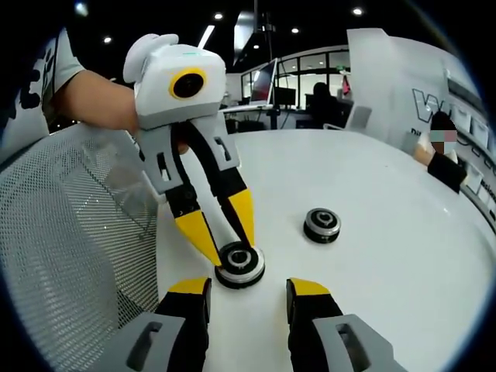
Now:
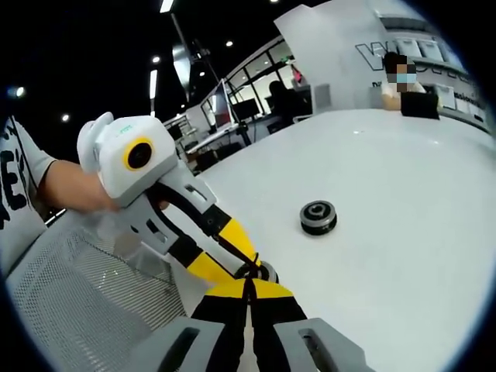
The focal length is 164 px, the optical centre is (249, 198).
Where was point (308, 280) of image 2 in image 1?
hidden
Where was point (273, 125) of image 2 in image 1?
[302, 122]
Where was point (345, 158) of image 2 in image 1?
[362, 182]
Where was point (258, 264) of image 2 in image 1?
[251, 246]
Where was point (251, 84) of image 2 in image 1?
[298, 75]
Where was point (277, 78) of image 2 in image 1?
[325, 81]
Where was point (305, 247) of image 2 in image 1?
[301, 249]
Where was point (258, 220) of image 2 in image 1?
[262, 203]
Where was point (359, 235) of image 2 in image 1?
[352, 258]
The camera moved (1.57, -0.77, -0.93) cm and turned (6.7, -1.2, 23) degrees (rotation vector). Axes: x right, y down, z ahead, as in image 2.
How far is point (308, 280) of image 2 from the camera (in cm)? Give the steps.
Match in image 1: hidden, so can't triangulate
Depth by eye ~ 12.7 cm
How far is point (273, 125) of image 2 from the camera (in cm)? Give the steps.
Match in image 1: (302, 122)
Lens distortion: too large to triangulate
Depth by eye ~ 197.6 cm
